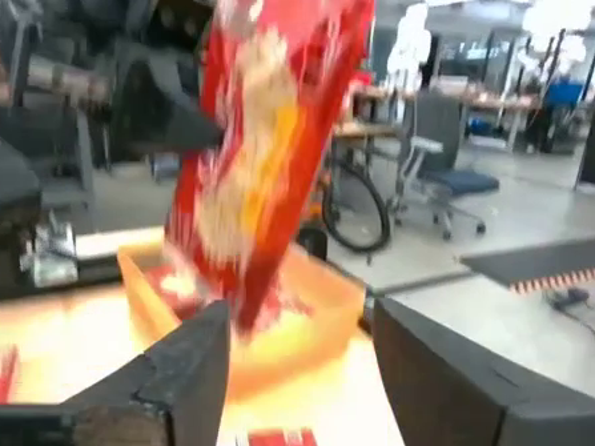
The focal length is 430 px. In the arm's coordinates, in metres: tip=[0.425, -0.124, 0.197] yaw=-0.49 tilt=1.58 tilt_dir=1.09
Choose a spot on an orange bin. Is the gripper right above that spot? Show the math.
Orange bin: pixel (305, 340)
Going straight down, the gripper lands: below the image
Gap right in the image ≈ 0.031 m
Gap up in the image ≈ 0.234 m
Image right, in the arm's axes = (cos(yaw), sin(yaw)) = (cos(-0.49), sin(-0.49)) = (0.882, -0.471)
Image up, in the arm's axes = (-sin(yaw), cos(yaw)) = (0.471, 0.882)
Move = gap right × image right + gap up × image up = 0.031 × (0.882, -0.471) + 0.234 × (0.471, 0.882) = (0.138, 0.192) m
Target = tip + move = (0.425, -0.124) + (0.138, 0.192) = (0.563, 0.068) m
Length of the move = √(0.138² + 0.192²) = 0.236 m
Lined up (within 0.02 m)? 0.236 ≥ 0.02, so no
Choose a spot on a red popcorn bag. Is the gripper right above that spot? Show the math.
Red popcorn bag: pixel (288, 45)
Going straight down, the gripper lands: below the image
Gap right in the image ≈ 0.000 m
Gap up in the image ≈ 0.104 m
Image right, in the arm's axes = (cos(yaw), sin(yaw)) = (cos(-0.49), sin(-0.49)) = (0.882, -0.471)
Image up, in the arm's axes = (-sin(yaw), cos(yaw)) = (0.471, 0.882)
Move = gap right × image right + gap up × image up = 0.000 × (0.882, -0.471) + 0.104 × (0.471, 0.882) = (0.049, 0.092) m
Target = tip + move = (0.425, -0.124) + (0.049, 0.092) = (0.474, -0.032) m
Length of the move = √(0.049² + 0.092²) = 0.104 m
Lined up (within 0.02 m)? 0.104 ≥ 0.02, so no
